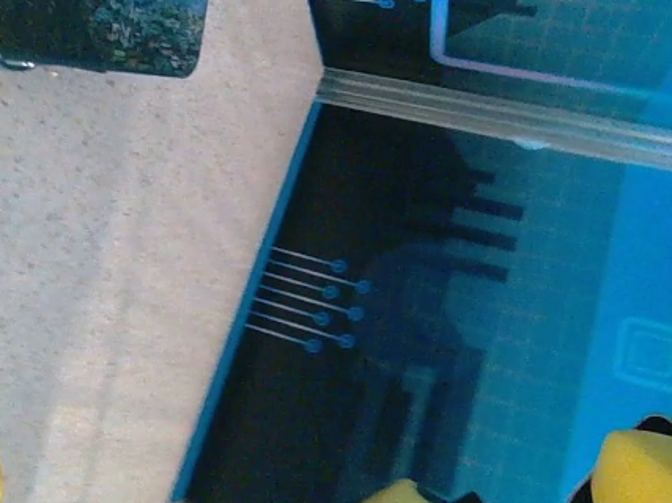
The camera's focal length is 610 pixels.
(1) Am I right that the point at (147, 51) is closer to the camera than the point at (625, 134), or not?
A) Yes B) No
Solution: A
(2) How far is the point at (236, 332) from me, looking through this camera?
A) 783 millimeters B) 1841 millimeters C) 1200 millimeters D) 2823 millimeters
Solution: A
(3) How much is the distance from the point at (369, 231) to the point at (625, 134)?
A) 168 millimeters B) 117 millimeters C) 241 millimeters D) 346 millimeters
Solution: D
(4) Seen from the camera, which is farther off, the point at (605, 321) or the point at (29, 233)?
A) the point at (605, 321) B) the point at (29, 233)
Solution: A
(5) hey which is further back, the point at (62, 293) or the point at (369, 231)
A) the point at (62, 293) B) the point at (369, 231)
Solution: B
